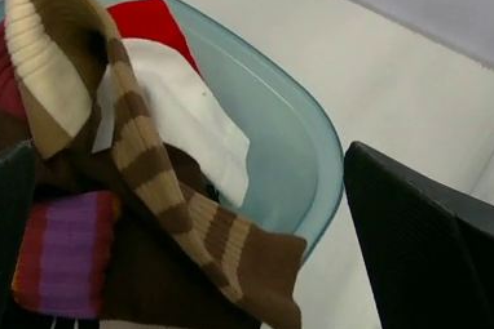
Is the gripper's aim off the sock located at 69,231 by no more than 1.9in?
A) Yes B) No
B

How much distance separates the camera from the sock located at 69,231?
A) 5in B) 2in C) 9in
C

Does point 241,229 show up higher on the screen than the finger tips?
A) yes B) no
B

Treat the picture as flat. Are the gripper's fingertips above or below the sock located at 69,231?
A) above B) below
A

